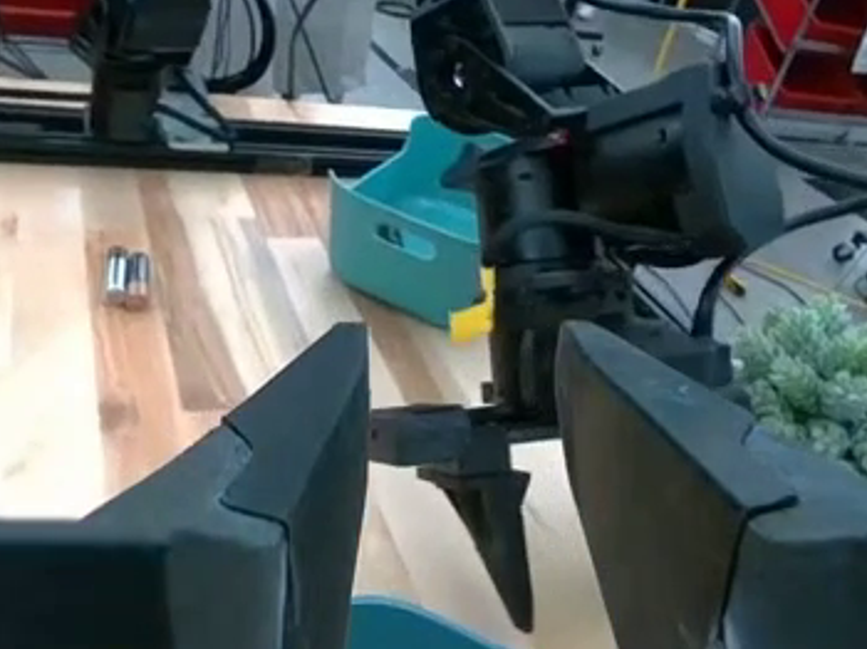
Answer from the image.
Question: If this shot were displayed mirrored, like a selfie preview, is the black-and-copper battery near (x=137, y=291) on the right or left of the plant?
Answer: right

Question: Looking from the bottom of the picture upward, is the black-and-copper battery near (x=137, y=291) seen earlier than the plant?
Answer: no

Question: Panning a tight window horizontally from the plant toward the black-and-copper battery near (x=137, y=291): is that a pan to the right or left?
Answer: left

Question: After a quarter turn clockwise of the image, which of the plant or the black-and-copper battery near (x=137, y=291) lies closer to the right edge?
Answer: the black-and-copper battery

